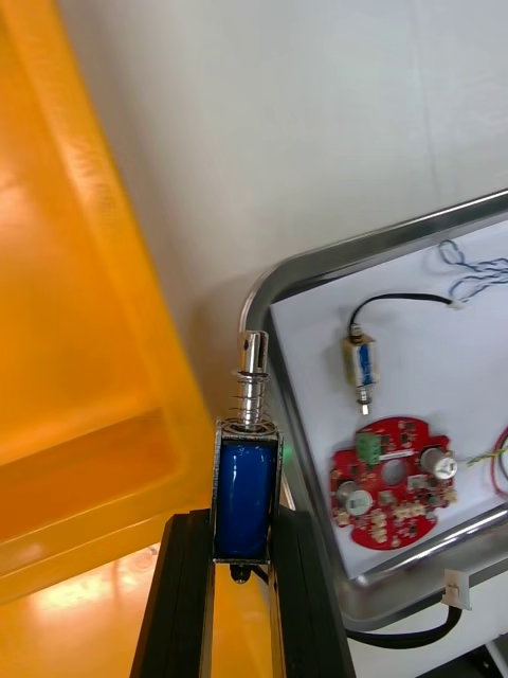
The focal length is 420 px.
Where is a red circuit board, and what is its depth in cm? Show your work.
Location: (404, 506)
Edges: (384, 419), (398, 547)
Size in the image = sqrt((398 - 384)^2 + (547 - 419)^2) = 129 px
Actual size ≈ 9.0 cm
Distance from the camera = focal length * actual size / size in the image = 420 * 9.0 / 129 = 29.3 cm
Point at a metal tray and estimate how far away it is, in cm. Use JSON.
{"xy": [484, 547], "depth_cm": 29.5}
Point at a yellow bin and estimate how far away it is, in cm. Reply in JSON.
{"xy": [101, 417], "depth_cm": 23.6}
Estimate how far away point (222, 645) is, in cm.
29.3
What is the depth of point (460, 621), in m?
0.340
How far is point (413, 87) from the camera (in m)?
0.230
